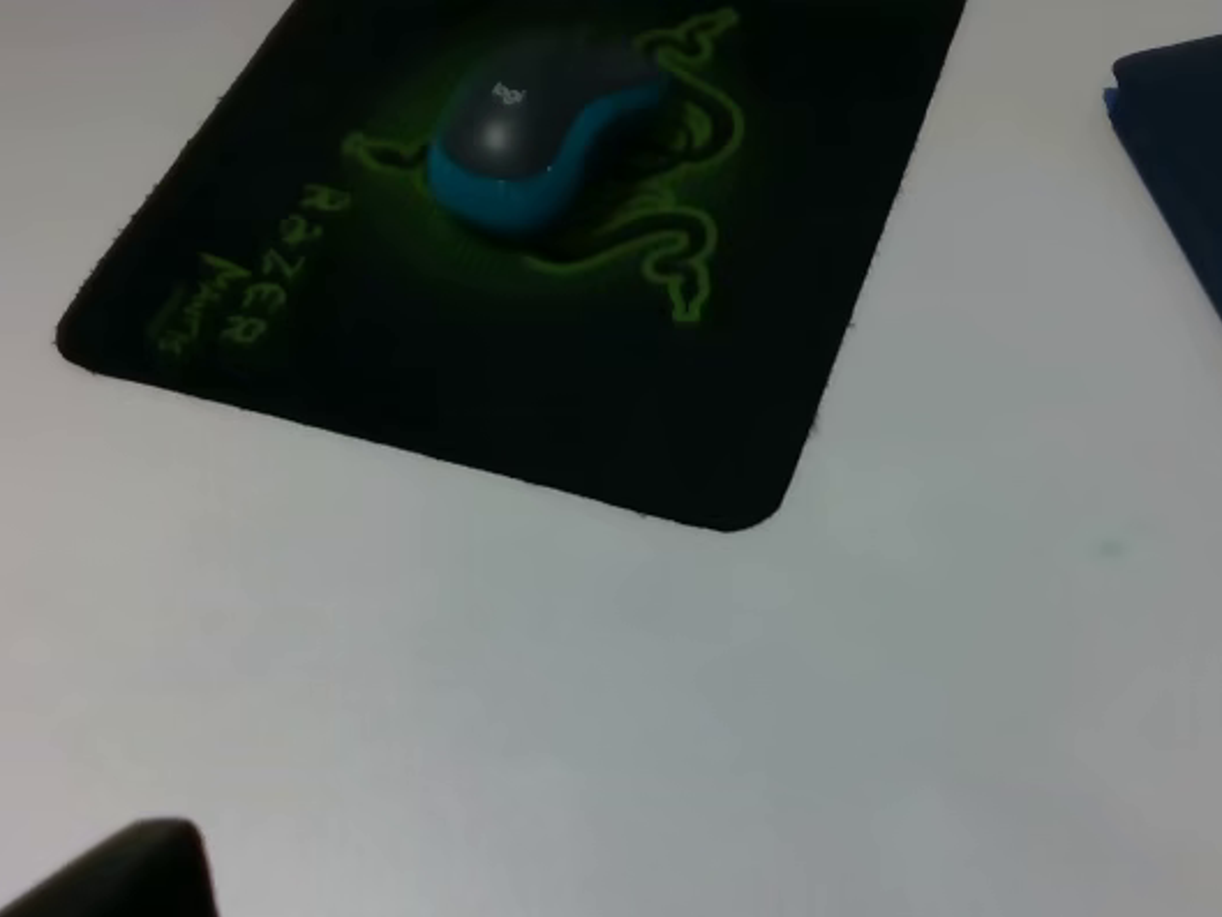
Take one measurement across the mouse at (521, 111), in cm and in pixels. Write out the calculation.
Physical span ≈ 5.1 cm
Edges: (473, 69), (588, 169)
Span in pixels = sqrt((588 - 473)^2 + (169 - 69)^2) = 152 px
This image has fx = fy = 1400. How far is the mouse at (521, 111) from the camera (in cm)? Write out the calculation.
Distance from the camera = focal length * physical span / span in pixels = 1400 * 5.1 / 152 = 47.0 cm
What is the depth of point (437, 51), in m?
0.522
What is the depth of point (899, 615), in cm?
39.2
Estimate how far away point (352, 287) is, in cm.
46.3
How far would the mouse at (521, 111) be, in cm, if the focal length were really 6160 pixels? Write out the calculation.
Distance from the camera = focal length * physical span / span in pixels = 6160 * 5.1 / 152 = 206.7 cm
